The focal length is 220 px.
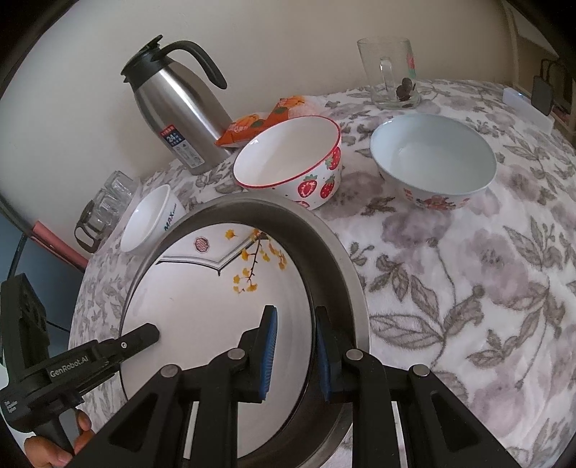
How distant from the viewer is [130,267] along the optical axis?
32.9 cm

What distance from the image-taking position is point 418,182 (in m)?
0.171

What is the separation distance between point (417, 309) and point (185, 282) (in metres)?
0.189

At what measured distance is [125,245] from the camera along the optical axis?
26.0cm

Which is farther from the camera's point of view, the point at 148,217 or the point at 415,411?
the point at 148,217

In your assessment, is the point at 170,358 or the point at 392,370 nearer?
the point at 392,370

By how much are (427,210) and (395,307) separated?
0.308ft

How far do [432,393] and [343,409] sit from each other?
0.142 feet

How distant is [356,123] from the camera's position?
26.4 centimetres

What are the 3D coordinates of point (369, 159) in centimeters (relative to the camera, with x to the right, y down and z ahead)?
(8.9, -10.7, 22.5)

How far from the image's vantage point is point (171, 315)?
17.1 centimetres

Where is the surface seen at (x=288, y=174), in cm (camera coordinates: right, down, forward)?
(-0.5, -9.8, 26.2)

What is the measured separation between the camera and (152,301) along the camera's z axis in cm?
17.4

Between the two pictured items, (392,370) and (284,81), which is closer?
(392,370)

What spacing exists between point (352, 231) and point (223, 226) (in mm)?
111

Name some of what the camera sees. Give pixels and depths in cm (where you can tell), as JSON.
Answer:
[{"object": "glass mug", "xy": [392, 75]}, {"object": "steel basin", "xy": [345, 273], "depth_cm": 11.1}, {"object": "floral cloth", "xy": [468, 288], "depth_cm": 12.7}, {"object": "strawberry bowl", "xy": [291, 162], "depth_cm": 26.1}, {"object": "pale blue bowl", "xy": [432, 158], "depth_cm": 16.7}, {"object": "small white bowl", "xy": [151, 219]}]

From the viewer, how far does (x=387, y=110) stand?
10.24 inches

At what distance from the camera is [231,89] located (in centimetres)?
36.8
